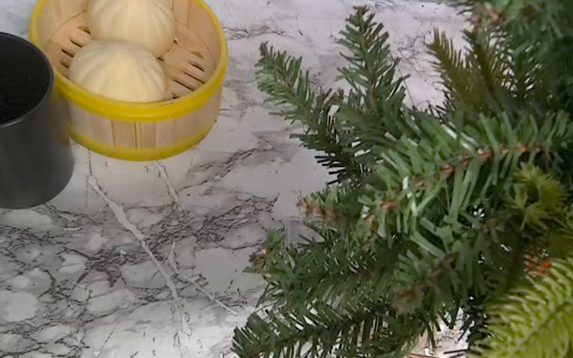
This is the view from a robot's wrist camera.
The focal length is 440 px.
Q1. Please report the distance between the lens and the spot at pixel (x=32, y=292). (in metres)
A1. It's 0.327 metres away.

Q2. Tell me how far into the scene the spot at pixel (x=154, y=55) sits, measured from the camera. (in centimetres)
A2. 42.3 centimetres from the camera.

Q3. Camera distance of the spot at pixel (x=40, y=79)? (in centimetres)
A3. Somewhere near 33.2 centimetres.

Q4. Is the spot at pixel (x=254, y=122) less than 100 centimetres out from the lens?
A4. Yes.

